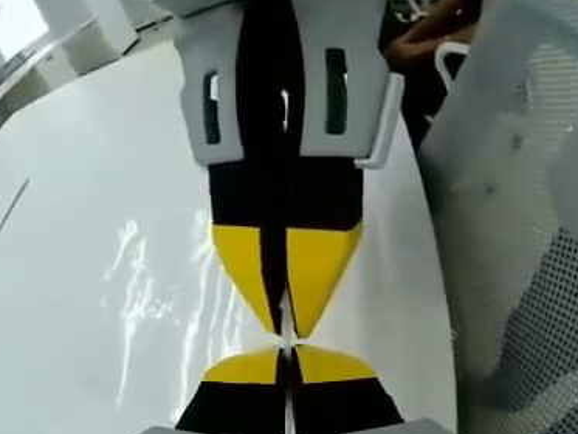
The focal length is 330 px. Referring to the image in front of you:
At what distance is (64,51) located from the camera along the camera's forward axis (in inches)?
80.24

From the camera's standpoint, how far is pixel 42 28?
95.52 inches

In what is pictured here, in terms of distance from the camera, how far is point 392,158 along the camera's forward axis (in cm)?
26.1

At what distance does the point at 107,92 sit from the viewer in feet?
1.878

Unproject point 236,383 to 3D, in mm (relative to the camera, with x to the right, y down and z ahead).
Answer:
(-15, 48, 85)

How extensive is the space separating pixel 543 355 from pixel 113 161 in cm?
45.7

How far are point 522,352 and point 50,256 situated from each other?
424 mm

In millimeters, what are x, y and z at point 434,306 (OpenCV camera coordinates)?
(87, 54, 180)

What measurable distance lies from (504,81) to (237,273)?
191mm

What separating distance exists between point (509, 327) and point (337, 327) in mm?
101

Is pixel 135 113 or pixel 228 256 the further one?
pixel 135 113

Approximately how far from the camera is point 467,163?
0.671ft

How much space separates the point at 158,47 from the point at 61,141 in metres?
0.347

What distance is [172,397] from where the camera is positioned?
7.13 inches

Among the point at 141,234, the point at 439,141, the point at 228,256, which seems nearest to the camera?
the point at 228,256

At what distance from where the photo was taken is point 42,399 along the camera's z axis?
19.0cm

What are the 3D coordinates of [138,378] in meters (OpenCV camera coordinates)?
(-0.104, 0.115, 0.193)

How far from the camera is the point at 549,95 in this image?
124 millimetres

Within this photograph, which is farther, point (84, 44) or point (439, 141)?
point (84, 44)

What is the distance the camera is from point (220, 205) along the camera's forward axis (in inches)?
4.88

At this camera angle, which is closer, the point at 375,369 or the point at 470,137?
the point at 375,369

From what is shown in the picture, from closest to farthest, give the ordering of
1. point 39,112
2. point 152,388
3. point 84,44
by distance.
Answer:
point 152,388, point 39,112, point 84,44

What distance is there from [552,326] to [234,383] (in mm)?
140
